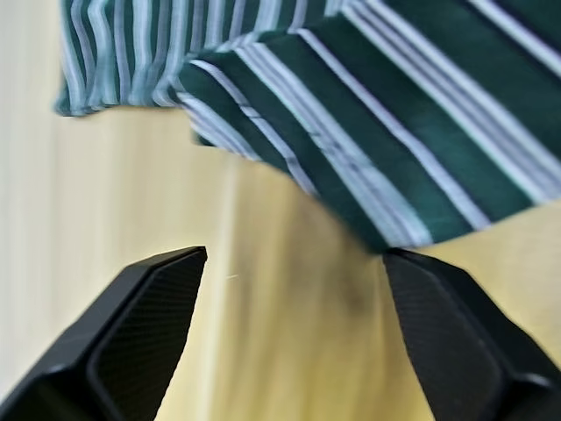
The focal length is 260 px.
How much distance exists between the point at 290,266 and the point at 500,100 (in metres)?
0.09

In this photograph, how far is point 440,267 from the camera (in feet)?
0.23

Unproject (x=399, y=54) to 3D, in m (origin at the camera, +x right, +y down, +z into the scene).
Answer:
(0.040, -0.060, 0.092)

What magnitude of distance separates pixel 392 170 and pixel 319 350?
7.8cm

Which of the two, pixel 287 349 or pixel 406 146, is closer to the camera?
pixel 406 146

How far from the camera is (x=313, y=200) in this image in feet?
0.36

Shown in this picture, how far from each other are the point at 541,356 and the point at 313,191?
8.1cm

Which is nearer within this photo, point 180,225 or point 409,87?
point 409,87

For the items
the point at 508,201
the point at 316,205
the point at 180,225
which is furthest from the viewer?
the point at 180,225

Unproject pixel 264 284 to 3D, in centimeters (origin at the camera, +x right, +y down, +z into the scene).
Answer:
(-1.0, 2.7, 12.6)

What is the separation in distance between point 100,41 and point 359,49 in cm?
19.8

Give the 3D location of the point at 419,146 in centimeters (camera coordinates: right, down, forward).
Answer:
(4.5, -2.8, 9.0)

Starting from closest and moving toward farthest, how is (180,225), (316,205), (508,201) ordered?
(508,201) < (316,205) < (180,225)

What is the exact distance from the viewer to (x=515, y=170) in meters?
0.08

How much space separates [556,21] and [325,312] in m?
0.12

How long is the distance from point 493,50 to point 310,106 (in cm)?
6.0

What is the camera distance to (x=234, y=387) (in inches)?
5.40

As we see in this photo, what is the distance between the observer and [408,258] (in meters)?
0.08

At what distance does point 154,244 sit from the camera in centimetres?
17.2

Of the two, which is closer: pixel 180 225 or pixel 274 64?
pixel 274 64

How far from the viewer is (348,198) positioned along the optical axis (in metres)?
0.10

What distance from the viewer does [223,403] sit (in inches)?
5.55

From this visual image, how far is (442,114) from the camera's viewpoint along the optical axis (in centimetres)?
8.7
